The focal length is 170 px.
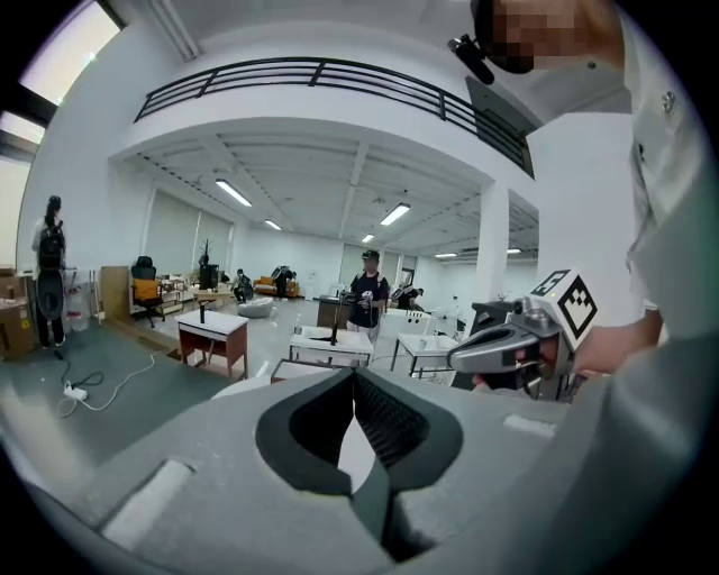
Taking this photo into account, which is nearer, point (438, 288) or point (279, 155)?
point (279, 155)

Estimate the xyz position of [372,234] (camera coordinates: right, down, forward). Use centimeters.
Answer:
(48.3, -147.8, 481.6)

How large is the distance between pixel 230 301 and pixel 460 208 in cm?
628.1

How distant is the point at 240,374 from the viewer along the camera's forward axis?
5.020 feet

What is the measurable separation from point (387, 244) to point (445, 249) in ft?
5.652

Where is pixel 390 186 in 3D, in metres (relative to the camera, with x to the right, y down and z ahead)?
(0.595, -1.687, 2.658)

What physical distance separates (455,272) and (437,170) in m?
3.574

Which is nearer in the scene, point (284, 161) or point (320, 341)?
point (320, 341)

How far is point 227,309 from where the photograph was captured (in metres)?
3.778

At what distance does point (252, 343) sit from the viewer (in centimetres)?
257.7

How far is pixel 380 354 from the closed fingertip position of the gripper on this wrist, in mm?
3234

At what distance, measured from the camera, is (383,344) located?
3.565 m

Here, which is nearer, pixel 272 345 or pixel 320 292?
pixel 272 345

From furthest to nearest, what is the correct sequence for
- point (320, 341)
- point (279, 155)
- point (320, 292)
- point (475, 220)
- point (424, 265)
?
point (320, 292)
point (424, 265)
point (475, 220)
point (279, 155)
point (320, 341)

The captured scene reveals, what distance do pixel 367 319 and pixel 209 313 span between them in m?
1.753

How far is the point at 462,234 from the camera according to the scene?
4041 mm

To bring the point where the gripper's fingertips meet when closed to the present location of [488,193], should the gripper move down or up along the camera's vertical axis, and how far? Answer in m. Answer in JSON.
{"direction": "up", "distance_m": 1.107}

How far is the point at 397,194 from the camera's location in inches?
114.50

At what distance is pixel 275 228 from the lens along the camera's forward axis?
4.971 m

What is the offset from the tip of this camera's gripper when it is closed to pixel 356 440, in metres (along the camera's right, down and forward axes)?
(-0.006, 0.382, 0.264)

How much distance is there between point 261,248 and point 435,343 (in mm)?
5440

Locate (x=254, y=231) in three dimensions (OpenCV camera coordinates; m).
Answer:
(-3.298, -1.724, 4.925)

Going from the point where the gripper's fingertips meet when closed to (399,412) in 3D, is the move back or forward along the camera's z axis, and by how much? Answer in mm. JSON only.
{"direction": "back", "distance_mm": 46}

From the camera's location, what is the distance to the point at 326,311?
11.781 feet

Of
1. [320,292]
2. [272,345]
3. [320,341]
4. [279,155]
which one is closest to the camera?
[320,341]

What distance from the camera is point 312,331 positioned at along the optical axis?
5.451ft

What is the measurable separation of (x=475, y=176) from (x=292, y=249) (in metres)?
4.922
